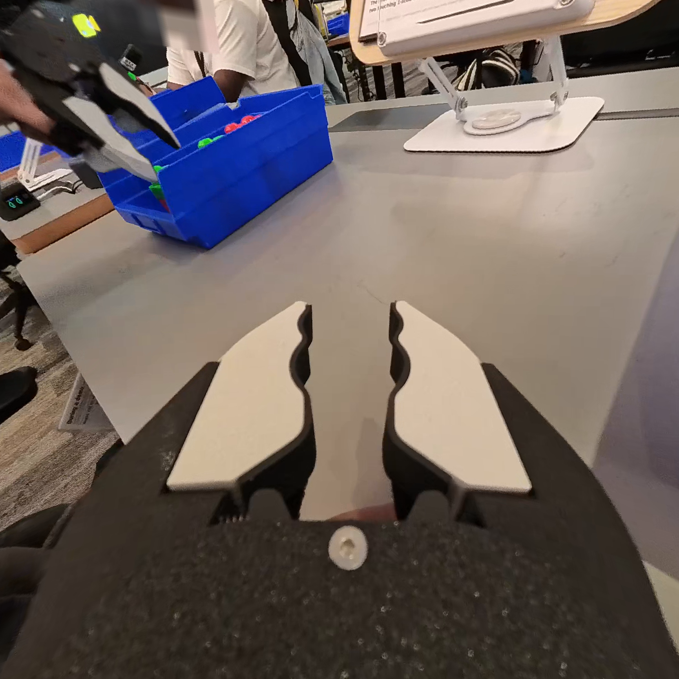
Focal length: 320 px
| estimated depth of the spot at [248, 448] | 7 cm |
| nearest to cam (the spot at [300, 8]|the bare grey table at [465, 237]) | the bare grey table at [465, 237] |
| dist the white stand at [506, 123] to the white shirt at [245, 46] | 115 cm |
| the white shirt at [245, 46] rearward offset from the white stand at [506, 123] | 69 cm |
